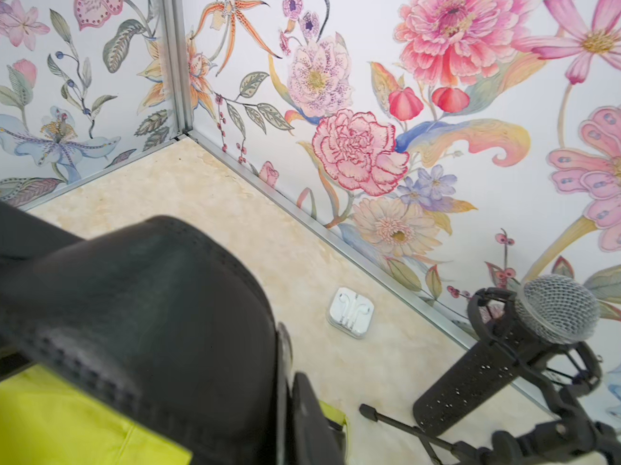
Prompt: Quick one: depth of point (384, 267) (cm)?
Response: 57.3 centimetres

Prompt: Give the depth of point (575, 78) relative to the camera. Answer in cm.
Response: 32.0 centimetres

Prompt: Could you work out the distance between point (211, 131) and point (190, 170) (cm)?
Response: 13.1 centimetres

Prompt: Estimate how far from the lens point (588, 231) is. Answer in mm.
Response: 377 millimetres

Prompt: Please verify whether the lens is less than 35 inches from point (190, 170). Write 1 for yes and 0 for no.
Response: 1

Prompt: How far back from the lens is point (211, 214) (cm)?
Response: 56.7 centimetres

